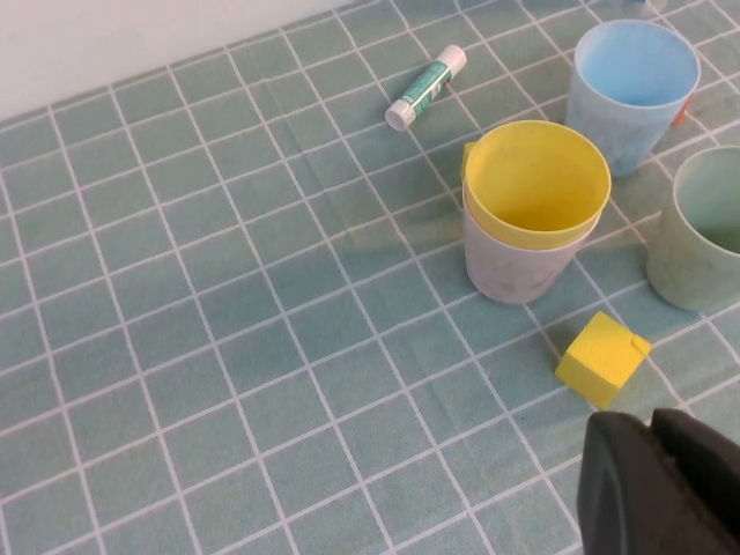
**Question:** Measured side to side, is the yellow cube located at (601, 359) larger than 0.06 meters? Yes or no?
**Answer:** No

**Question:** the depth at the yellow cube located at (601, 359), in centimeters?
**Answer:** 39.5 centimeters

